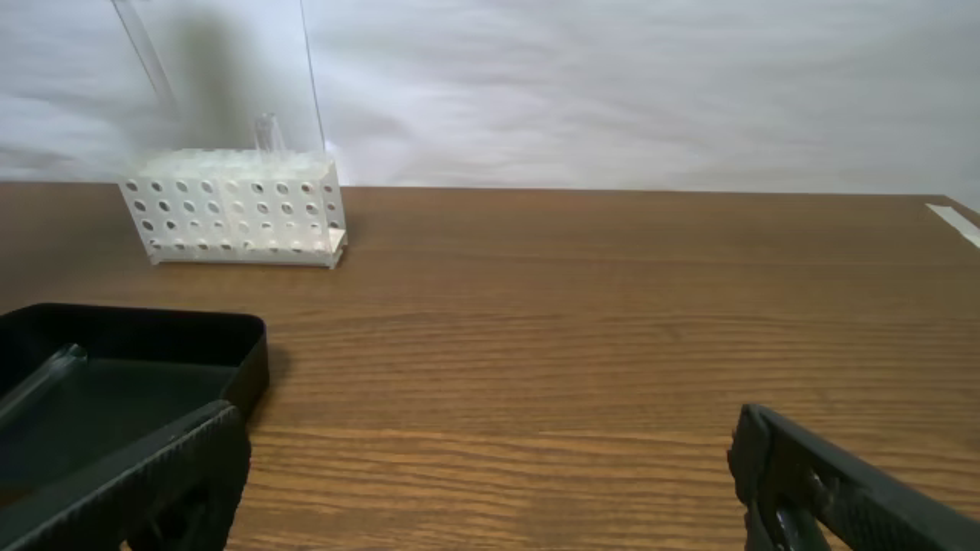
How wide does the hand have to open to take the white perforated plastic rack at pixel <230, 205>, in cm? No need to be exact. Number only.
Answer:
10
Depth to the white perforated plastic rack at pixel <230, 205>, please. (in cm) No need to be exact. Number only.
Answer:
44
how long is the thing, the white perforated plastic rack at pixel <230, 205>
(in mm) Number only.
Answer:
188
